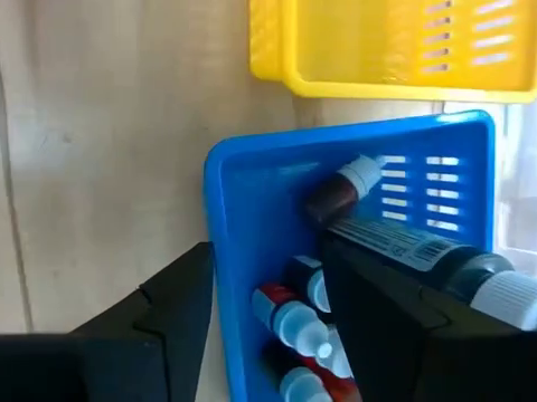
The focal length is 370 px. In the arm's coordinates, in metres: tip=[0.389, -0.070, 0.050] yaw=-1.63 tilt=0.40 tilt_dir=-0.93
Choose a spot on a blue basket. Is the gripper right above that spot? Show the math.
Blue basket: at (255, 191)
Going straight down, the gripper lands at: (225, 229)
Gap right in the picture: about 0.014 m
Gap up in the picture: about 0.017 m
Picture right, in the arm's axes = (cos(yaw), sin(yaw)) = (cos(-1.63), sin(-1.63)) = (-0.059, -0.998)
Picture up, in the arm's axes = (-sin(yaw), cos(yaw)) = (0.998, -0.059)
Move = gap right * picture right + gap up * picture up = 0.014 * (-0.059, -0.998) + 0.017 * (0.998, -0.059) = (0.016, -0.015) m
Target = tip + move = (0.389, -0.070) + (0.016, -0.015) = (0.405, -0.085) m
Distance to move = sqrt(0.016^2 + (-0.015)^2) = 0.022 m
Lined up (within 0.02 m)? 0.022 >= 0.02, so no
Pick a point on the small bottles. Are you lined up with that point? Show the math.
Small bottles: at (411, 251)
Going straight down, the gripper lands at: (225, 229)
Gap right in the picture: about 0.054 m
Gap up in the picture: about -0.002 m
Picture right, in the arm's axes = (cos(yaw), sin(yaw)) = (cos(-1.63), sin(-1.63)) = (-0.059, -0.998)
Picture up, in the arm's axes = (-sin(yaw), cos(yaw)) = (0.998, -0.059)
Move = gap right * picture right + gap up * picture up = 0.054 * (-0.059, -0.998) + (-0.002) * (0.998, -0.059) = (-0.005, -0.054) m
Target = tip + move = (0.389, -0.070) + (-0.005, -0.054) = (0.384, -0.124) m
Distance to move = sqrt((-0.005)^2 + (-0.054)^2) = 0.054 m
Lined up (within 0.02 m)? 0.054 >= 0.02, so no
